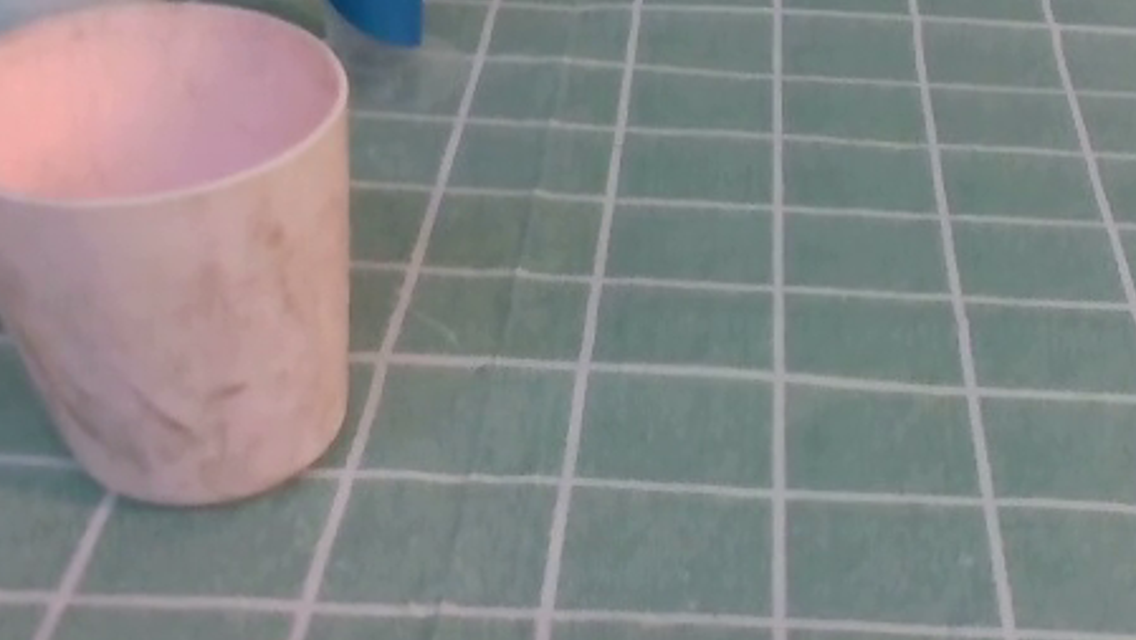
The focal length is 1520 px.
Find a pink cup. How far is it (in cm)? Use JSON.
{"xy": [168, 244], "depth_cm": 27.2}
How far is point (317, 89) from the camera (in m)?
0.295
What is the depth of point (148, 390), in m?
0.281
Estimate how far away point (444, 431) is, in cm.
33.7
